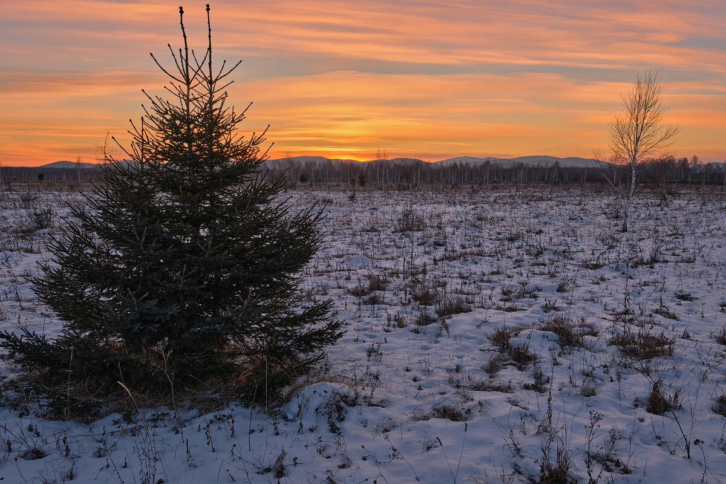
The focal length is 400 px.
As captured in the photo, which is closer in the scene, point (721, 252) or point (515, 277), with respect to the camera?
point (515, 277)

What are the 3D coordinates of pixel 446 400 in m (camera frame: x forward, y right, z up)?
(4.59, 0.96, -1.83)

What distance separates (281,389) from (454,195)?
33.9 m

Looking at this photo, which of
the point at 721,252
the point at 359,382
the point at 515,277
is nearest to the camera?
the point at 359,382

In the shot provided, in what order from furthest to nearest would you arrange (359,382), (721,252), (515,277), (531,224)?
(531,224)
(721,252)
(515,277)
(359,382)

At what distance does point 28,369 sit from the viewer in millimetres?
4922

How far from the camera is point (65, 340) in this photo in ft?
13.6

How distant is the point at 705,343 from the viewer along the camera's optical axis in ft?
19.4

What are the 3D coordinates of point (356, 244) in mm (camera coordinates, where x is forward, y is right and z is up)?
(14977, -238, -79)

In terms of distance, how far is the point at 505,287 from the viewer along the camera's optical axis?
9219 millimetres

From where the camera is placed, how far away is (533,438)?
3.83 meters

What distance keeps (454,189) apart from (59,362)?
43.2 meters

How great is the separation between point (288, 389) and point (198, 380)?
1031 mm

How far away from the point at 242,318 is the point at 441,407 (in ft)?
7.87

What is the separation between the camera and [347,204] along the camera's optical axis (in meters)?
28.7

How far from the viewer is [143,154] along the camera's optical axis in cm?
429

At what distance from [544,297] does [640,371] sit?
3.36 metres

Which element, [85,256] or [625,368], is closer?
[85,256]

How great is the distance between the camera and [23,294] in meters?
8.80

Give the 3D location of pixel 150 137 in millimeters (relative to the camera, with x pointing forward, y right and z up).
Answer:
(4387, -2337, 1153)

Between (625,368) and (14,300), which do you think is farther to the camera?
(14,300)

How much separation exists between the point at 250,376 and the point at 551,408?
347 centimetres

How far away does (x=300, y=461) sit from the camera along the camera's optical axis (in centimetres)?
359
